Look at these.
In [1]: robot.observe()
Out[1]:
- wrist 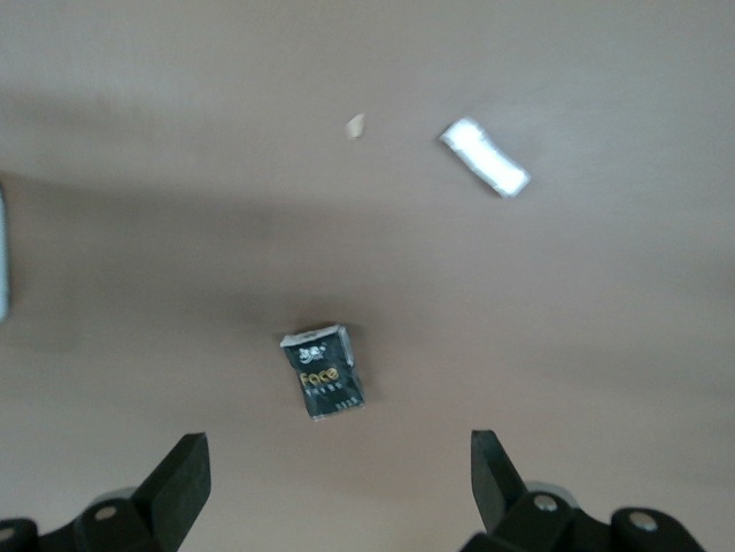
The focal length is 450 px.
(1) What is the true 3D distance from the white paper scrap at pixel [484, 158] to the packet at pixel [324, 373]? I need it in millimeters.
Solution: Around 209 millimetres, point to point.
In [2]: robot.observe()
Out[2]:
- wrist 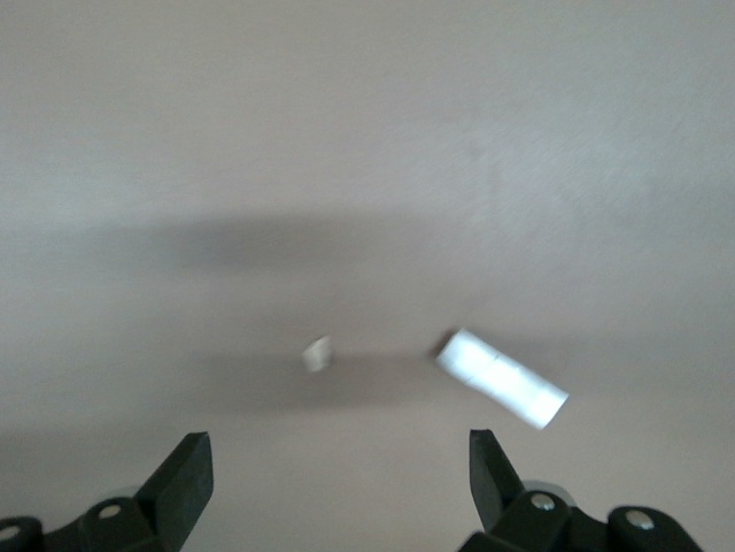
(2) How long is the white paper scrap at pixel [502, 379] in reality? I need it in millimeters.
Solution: It comes to about 70 millimetres.
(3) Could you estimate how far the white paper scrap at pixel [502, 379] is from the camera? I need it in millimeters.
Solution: 239 millimetres from the camera.
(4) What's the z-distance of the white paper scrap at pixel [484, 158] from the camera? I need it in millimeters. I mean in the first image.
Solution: That's 336 millimetres.
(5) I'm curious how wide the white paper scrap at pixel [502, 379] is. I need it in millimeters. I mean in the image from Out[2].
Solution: About 24 millimetres.
